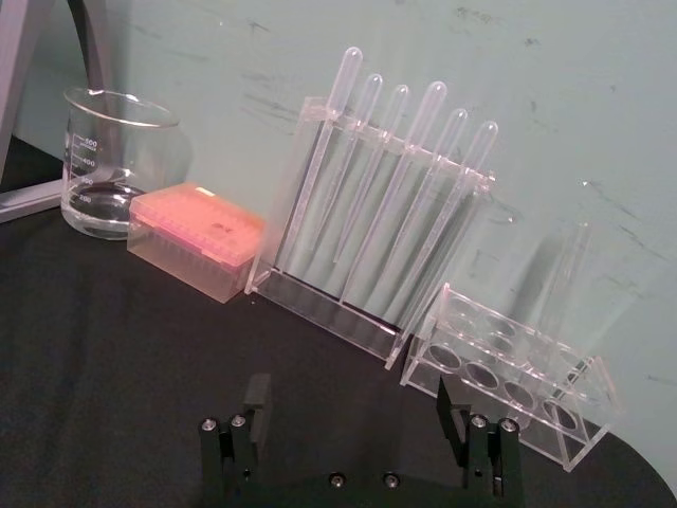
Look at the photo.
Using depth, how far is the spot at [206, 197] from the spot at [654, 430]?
49.0 centimeters.
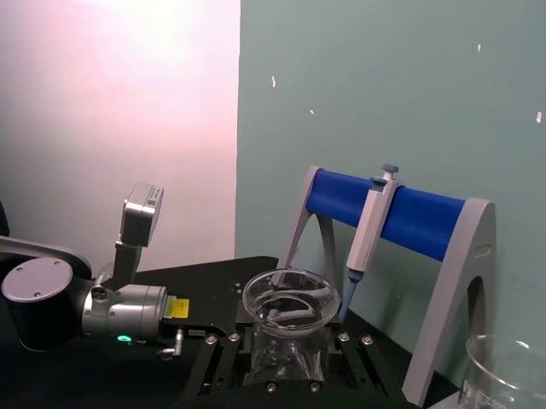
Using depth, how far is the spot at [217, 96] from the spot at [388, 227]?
74.6 centimeters.
